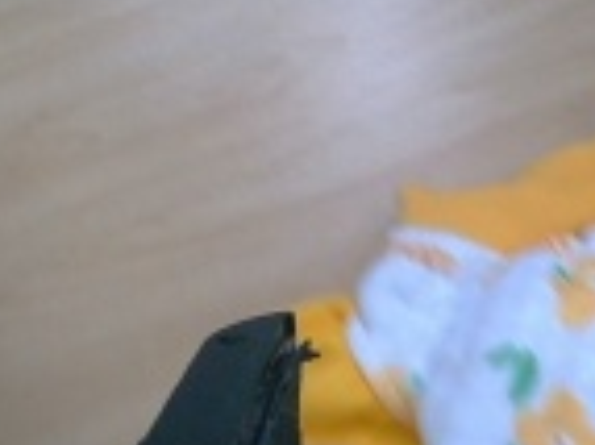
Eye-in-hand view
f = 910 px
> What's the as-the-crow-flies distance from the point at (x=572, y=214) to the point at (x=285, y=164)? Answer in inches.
3.8
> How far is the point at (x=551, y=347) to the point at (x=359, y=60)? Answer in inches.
6.4
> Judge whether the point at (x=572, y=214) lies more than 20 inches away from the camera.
No.
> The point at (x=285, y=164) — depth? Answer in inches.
12.0
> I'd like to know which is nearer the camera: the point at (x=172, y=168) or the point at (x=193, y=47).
point at (x=172, y=168)
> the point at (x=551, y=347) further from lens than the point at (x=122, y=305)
No.
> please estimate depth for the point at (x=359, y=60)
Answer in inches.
13.4
